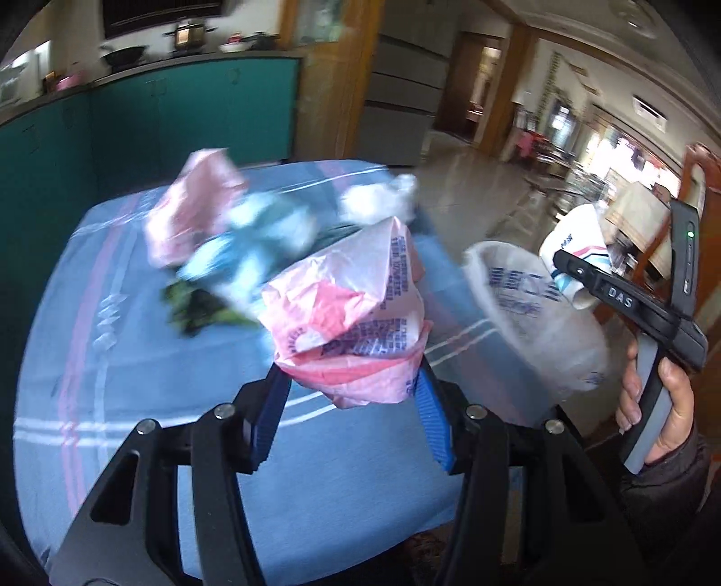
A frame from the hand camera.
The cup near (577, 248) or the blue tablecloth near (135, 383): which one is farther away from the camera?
the cup
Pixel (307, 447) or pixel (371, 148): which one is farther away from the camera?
pixel (371, 148)
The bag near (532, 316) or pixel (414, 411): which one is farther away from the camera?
the bag near (532, 316)
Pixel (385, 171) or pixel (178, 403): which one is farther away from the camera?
pixel (385, 171)
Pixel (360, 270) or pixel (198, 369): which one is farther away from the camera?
pixel (198, 369)
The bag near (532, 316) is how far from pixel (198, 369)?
0.529 metres
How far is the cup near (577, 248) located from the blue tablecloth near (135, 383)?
0.397 metres
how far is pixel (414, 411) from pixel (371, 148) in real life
1.906 metres
